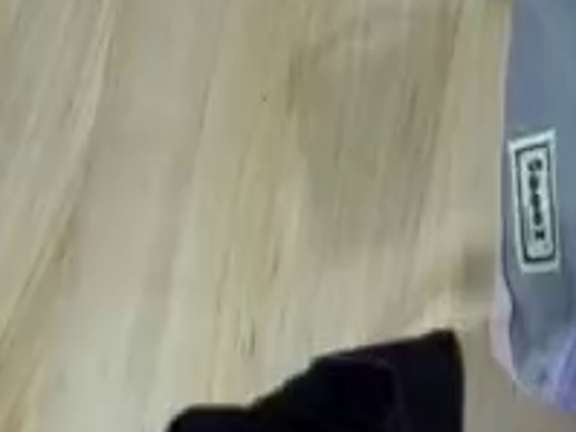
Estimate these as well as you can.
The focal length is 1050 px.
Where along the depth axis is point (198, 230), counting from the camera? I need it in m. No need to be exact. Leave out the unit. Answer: 0.40
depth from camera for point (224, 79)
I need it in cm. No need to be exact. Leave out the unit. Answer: 41
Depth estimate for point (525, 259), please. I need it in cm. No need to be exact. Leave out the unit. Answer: 29
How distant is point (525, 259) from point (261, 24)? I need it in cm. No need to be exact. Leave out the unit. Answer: 16
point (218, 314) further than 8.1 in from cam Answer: yes
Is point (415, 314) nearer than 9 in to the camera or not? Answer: no
